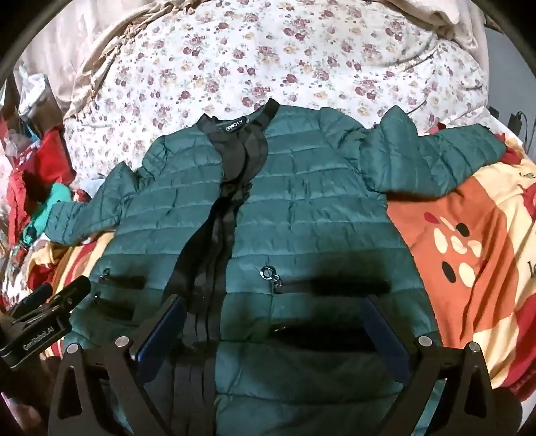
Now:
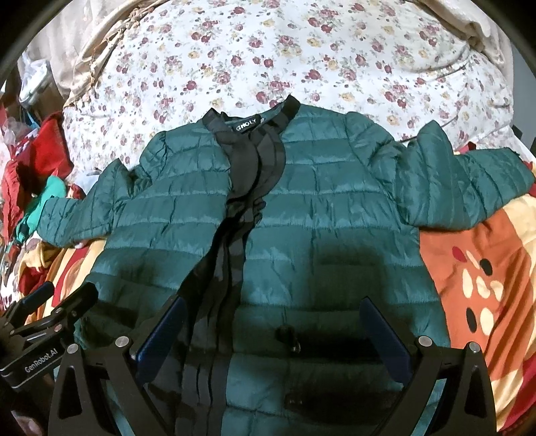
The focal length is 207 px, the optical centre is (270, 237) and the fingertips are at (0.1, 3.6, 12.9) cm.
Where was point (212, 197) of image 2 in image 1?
[208, 185]
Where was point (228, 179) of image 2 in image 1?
[221, 170]
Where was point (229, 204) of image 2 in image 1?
[223, 186]
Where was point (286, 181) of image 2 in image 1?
[269, 167]
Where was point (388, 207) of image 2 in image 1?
[355, 179]
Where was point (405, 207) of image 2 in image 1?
[370, 177]
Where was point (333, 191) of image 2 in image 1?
[308, 171]
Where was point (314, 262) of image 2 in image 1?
[292, 225]
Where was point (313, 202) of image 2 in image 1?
[291, 181]
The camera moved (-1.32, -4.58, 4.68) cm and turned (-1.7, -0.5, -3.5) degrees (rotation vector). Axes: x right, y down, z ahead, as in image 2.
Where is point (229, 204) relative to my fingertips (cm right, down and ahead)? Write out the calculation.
Match in image 1: (223, 186)
Lens distortion: small
Corrected for the turn = (223, 186) rotated by (1.7, 0.5, 3.5) degrees = (228, 177)
Parallax in y = 177 − 204 = -27 px
Pixels from centre = 177 − 237 = -60 px
Depth = (focal length × move down − pixels from centre × move ahead) ÷ parallax = (207 × (-4.58) − (-60) × 4.68) ÷ (-27) = (-948.06 − (-280.8)) ÷ (-27) = -667.26 ÷ (-27) = 24.7 cm
Right of the camera = (x − centre x) × depth ÷ focal length = (229 − 270) × 24.7 ÷ 207 = -4.9 cm
Down from the camera = (y − centre y) × depth ÷ focal length = (204 − 237) × 24.7 ÷ 207 = -3.9 cm
Offset = (right, down, depth) − fingertips = (-4.9, -3.9, 24.7) − (0.1, 3.6, 12.9) = (-5.0, -7.5, 11.8) cm
Between the fingers? no
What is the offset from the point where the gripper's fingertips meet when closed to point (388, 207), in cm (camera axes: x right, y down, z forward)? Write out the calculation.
Match in image 1: (355, 179)
Lens distortion: too large to triangulate
Estimated depth ≈ 21.5 cm
Right of the camera ≈ 14.1 cm
Down from the camera ≈ -3.6 cm
Offset = (right, down, depth) − fingertips = (14.1, -3.6, 21.5) − (0.1, 3.6, 12.9) = (14.0, -7.2, 8.6) cm
Between the fingers? no
